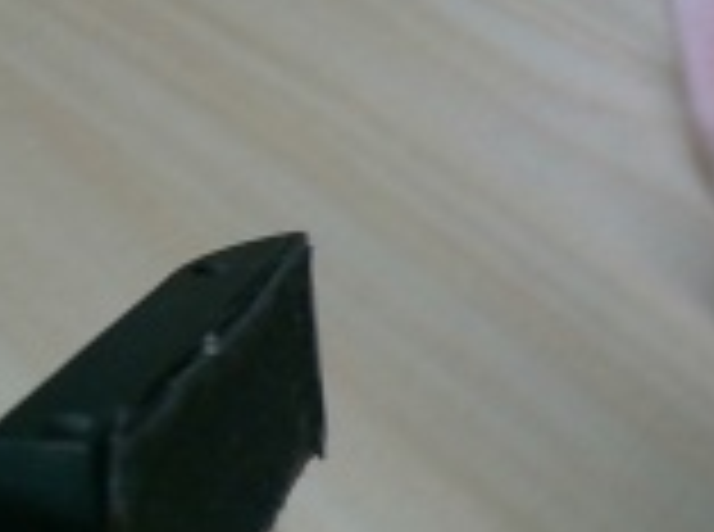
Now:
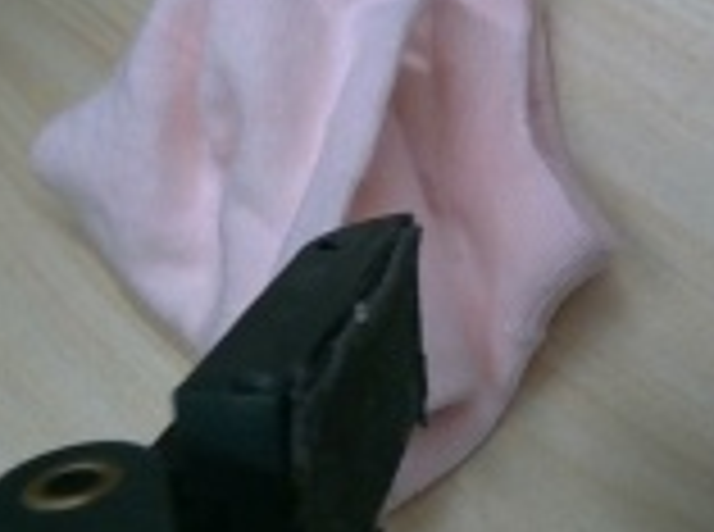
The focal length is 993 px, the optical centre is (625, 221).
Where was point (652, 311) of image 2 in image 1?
out of view
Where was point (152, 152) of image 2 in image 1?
out of view
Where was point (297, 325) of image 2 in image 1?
on the gripper
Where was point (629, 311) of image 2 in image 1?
out of view
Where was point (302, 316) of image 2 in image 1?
on the gripper
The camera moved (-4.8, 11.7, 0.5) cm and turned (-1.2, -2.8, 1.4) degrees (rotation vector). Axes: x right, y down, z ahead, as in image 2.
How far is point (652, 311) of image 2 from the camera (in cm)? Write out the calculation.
Match in image 1: out of view, so can't triangulate
Depth by eye ≈ 14.5 cm
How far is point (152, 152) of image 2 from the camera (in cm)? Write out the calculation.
Match in image 1: out of view, so can't triangulate
Depth by eye ≈ 15.7 cm
